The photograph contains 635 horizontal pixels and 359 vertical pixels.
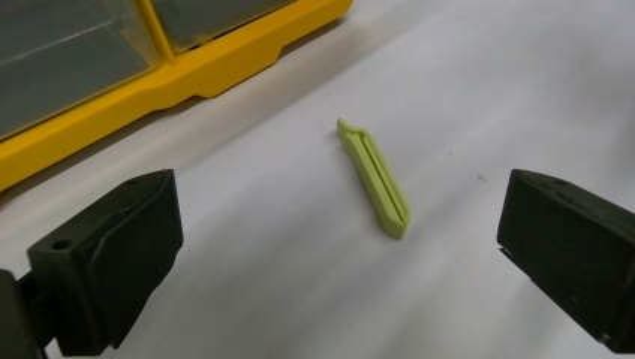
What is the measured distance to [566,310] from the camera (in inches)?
2.83

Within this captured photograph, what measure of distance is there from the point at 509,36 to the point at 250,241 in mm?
225

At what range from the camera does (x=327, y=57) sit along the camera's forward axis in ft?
0.710

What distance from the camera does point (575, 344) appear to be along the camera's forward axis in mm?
112

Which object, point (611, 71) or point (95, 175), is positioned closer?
point (95, 175)

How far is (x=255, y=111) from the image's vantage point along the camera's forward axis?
0.188 meters

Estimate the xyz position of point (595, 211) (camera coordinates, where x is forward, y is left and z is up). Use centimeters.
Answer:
(6.8, -5.9, -0.7)

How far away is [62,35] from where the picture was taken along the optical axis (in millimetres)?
138

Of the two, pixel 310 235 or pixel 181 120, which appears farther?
pixel 181 120

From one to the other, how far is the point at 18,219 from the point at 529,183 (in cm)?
20.3

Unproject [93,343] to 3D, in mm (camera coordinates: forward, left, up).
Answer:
(60, 42, -31)

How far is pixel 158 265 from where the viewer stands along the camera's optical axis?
0.080m

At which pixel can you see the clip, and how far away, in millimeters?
(375,178), 142 millimeters

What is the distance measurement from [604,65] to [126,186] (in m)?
0.271

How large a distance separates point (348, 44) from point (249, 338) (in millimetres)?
192

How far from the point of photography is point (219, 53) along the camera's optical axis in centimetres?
18.1

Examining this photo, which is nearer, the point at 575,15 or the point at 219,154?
the point at 219,154

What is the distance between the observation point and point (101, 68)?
0.509 feet
